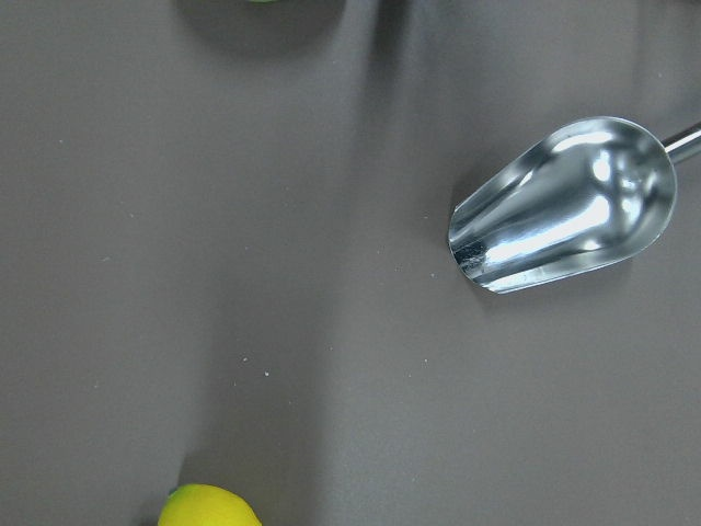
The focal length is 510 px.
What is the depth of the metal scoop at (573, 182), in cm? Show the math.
Real span: about 9.7 cm
Edge pixels: (559, 130), (598, 268)
Span in pixels = sqrt((598 - 559)^2 + (268 - 130)^2) = 143 px
Distance = focal length * real span / span in pixels = 510 * 9.7 / 143 = 34.6 cm
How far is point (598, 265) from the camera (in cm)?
34.3
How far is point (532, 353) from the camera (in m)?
0.369
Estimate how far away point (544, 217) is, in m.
0.352
